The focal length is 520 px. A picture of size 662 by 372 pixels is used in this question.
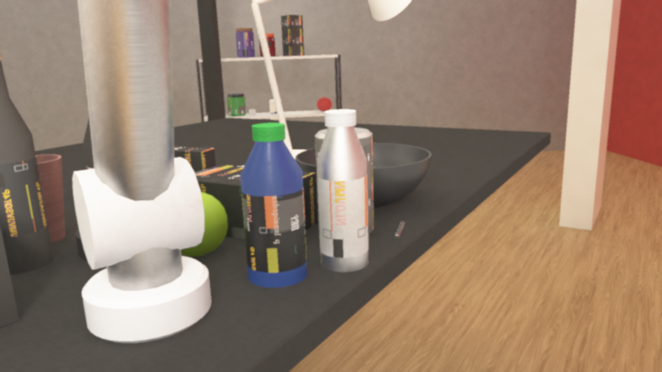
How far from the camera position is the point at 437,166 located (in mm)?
967

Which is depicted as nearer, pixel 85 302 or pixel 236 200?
pixel 85 302

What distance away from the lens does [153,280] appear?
40.9cm

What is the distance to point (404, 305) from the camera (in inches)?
70.85

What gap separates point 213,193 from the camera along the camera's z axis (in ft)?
2.032

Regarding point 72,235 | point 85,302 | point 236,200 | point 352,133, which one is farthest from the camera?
point 72,235

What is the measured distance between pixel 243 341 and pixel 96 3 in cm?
25.4

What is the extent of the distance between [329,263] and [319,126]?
106.2 cm

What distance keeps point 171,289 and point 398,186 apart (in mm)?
352

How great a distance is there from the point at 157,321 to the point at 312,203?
0.942ft

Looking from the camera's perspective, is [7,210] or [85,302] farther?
[7,210]

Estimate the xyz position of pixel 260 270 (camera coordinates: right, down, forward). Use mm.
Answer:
(-65, 78, 485)

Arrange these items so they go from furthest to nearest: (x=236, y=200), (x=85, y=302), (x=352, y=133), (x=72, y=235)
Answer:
(x=72, y=235) > (x=236, y=200) > (x=352, y=133) > (x=85, y=302)

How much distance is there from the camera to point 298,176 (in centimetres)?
47.6

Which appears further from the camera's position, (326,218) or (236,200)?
(236,200)

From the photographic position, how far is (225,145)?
1282 mm

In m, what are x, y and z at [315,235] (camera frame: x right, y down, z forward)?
(-0.019, 0.059, 0.623)

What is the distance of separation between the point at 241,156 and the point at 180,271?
71.7 cm

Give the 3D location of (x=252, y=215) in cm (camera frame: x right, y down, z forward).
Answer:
(-7.1, 2.6, 47.4)

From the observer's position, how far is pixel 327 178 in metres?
0.496

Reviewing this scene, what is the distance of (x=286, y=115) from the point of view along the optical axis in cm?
254.4

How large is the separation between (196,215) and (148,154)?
0.209ft

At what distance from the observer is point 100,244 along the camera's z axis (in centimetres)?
37.5
